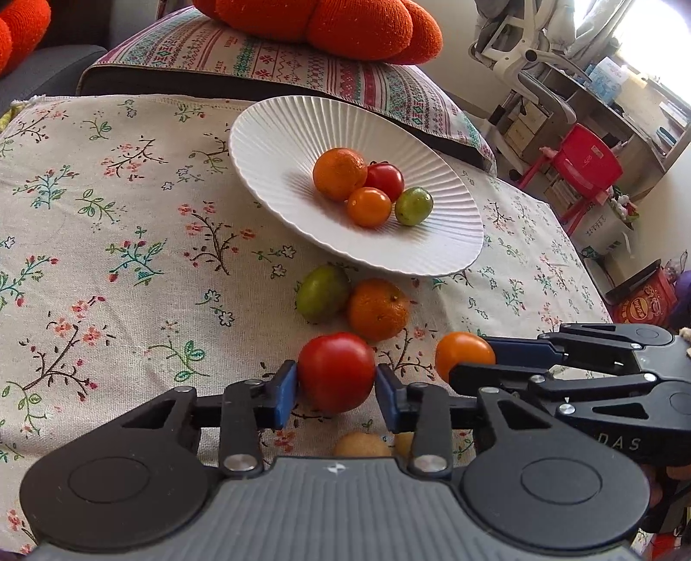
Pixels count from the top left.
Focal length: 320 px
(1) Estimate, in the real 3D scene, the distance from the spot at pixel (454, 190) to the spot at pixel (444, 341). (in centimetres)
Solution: 17.0
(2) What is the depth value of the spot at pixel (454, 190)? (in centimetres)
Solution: 27.7
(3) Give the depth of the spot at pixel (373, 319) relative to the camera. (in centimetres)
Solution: 17.9
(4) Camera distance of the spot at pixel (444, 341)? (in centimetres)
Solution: 17.2
